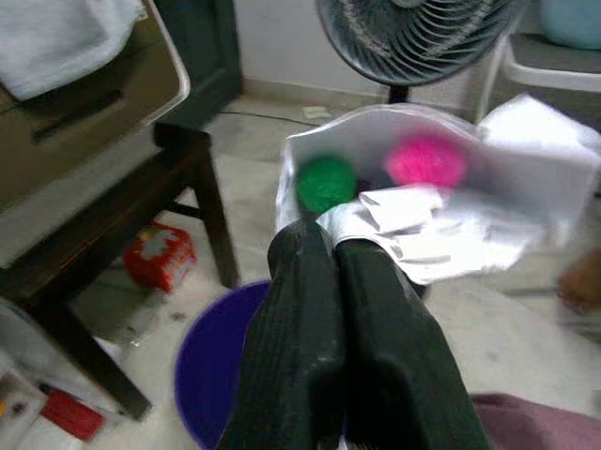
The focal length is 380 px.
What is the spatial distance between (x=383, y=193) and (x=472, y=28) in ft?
1.46

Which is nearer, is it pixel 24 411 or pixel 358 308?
pixel 358 308

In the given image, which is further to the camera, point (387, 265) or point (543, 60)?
point (543, 60)

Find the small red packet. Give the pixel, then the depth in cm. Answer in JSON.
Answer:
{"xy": [157, 255], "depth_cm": 90.3}

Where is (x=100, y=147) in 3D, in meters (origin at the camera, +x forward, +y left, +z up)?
(0.462, 0.241, 0.091)

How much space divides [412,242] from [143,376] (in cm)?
85.4

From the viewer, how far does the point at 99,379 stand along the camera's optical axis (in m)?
0.61

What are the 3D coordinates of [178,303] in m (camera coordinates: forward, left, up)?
(0.931, 0.294, -0.195)

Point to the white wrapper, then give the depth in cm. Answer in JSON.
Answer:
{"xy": [441, 202], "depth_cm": 11.8}

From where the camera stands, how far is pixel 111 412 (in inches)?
29.27

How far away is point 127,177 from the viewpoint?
58.5 cm

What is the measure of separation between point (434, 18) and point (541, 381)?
0.74 meters

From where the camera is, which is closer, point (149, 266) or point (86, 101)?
point (86, 101)

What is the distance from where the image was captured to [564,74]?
91.9cm

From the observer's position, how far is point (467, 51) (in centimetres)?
46.4

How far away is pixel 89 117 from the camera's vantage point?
1.449ft

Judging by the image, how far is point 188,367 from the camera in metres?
0.55

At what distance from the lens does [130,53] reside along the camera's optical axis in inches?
18.61

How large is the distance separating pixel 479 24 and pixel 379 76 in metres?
0.13
